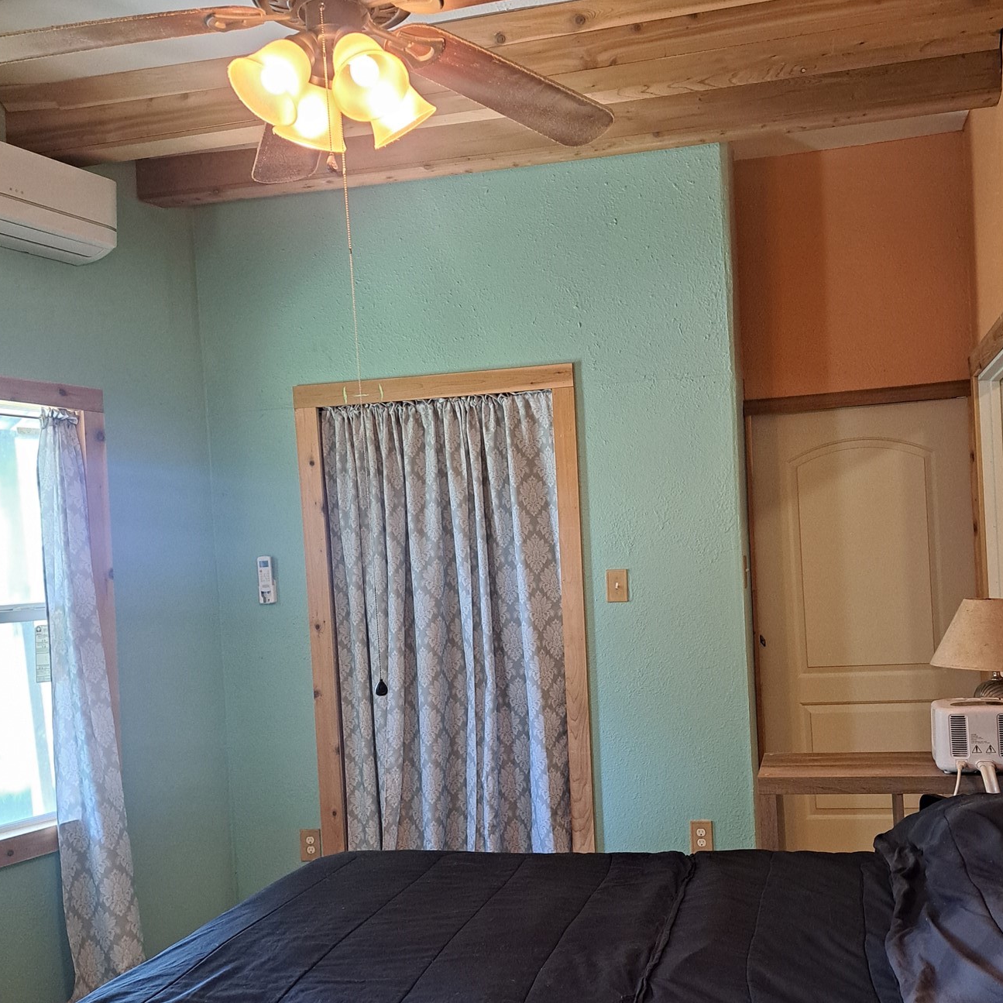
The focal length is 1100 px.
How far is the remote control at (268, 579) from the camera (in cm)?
430.1
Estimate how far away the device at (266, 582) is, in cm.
430.1
